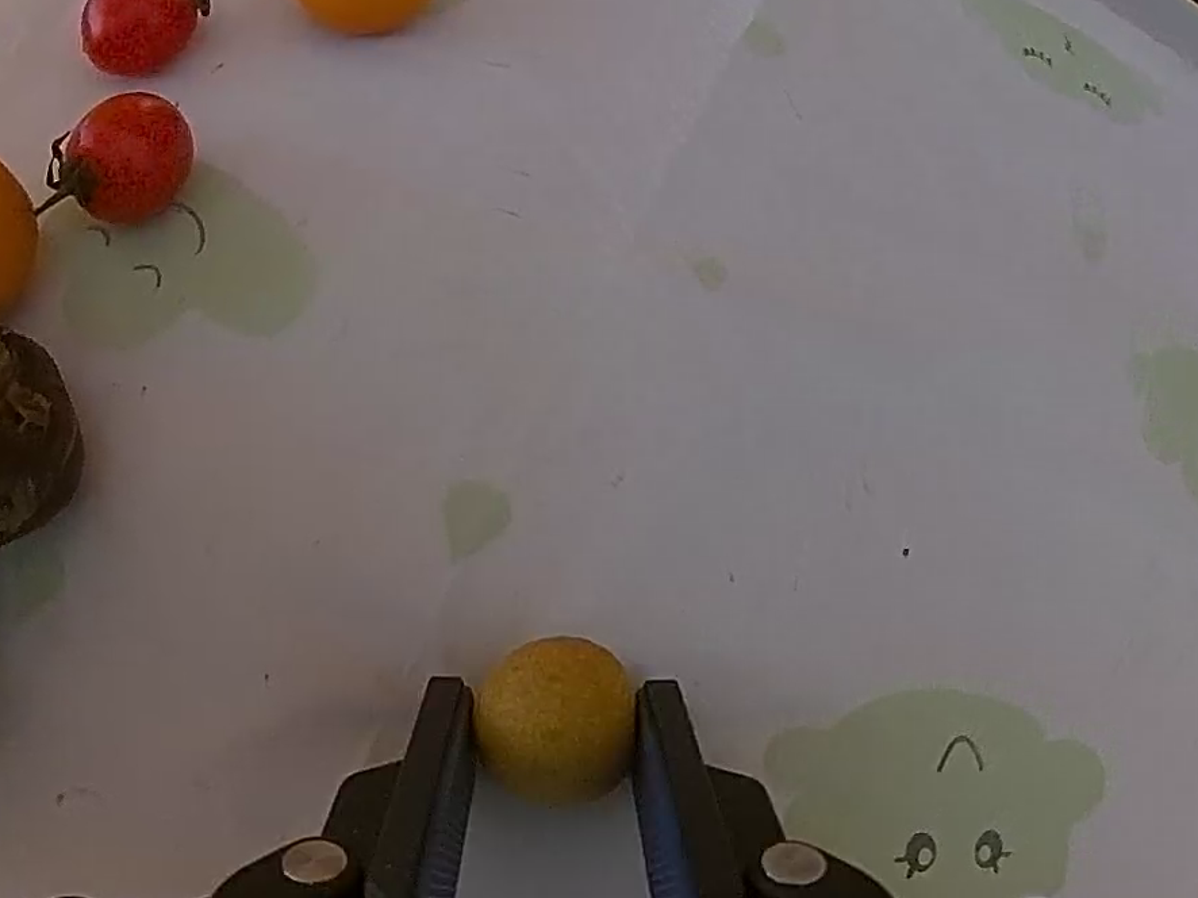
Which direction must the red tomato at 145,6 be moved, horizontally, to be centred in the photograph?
right
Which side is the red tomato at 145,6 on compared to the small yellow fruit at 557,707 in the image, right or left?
left
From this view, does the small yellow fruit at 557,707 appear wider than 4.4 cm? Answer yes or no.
No
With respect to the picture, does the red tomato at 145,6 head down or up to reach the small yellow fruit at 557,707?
down
